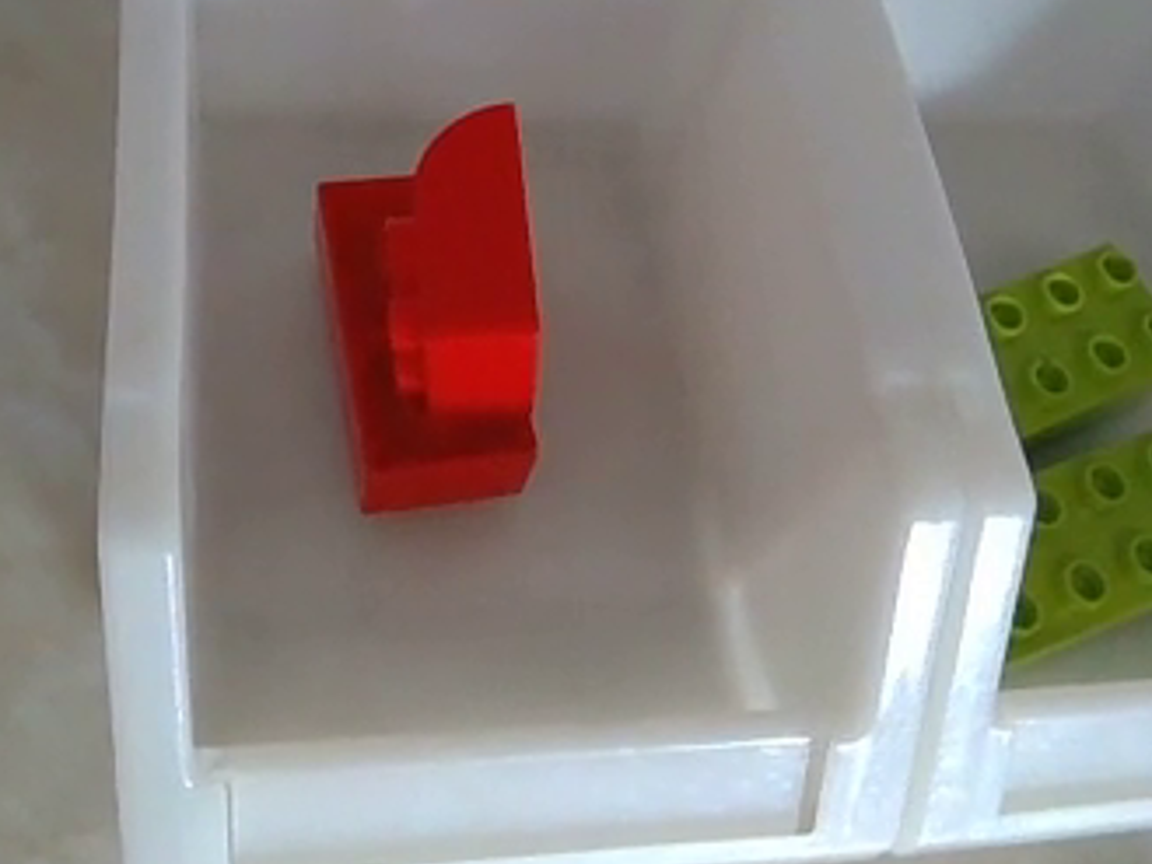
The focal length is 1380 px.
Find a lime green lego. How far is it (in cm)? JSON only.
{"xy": [1087, 341], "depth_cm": 28.4}
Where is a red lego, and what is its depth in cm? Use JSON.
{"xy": [425, 253], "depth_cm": 23.3}
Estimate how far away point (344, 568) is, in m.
0.26
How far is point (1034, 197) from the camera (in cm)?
33.1
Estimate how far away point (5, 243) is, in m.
0.28
